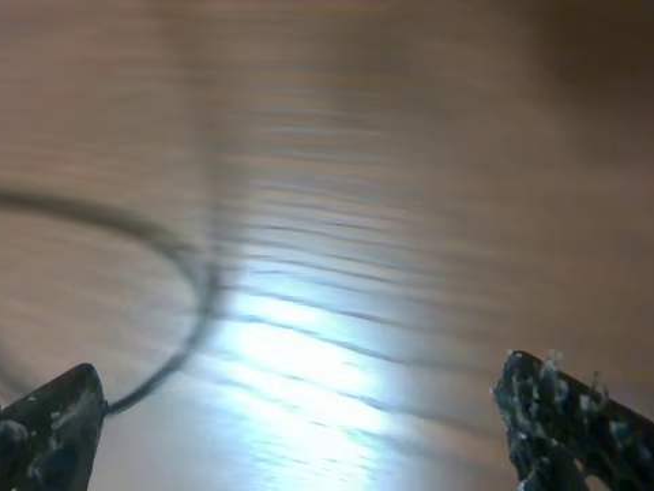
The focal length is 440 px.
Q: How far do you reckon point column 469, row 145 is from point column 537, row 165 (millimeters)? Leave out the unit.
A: 25
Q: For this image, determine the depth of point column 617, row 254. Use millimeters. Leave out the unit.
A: 168
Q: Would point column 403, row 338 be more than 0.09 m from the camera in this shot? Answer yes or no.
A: Yes.
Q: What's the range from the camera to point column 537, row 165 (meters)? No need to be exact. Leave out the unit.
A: 0.16
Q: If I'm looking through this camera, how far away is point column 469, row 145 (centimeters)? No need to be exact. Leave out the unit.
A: 17
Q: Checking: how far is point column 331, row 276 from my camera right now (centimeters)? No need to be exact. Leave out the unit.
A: 19
